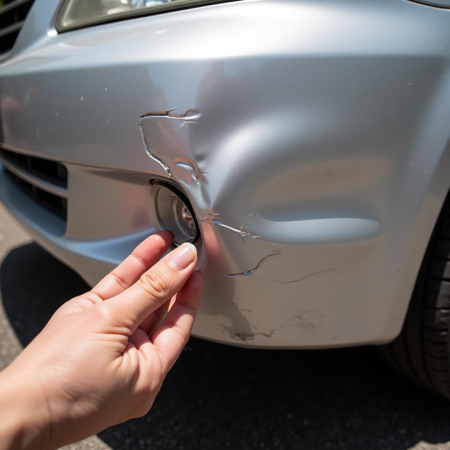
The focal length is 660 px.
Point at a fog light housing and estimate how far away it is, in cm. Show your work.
Pixel: (176, 214)
Opposite edges: (158, 184), (191, 241)
Size in pixels = √((191 − 158)² + (241 − 184)²) = 66 px
Real size ≈ 9.0 cm
Distance from the camera = focal length × real size / size in pixels = 660 × 9.0 / 66 = 90.0 cm
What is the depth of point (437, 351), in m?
0.938
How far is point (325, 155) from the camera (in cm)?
78.5
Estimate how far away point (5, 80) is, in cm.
105.4
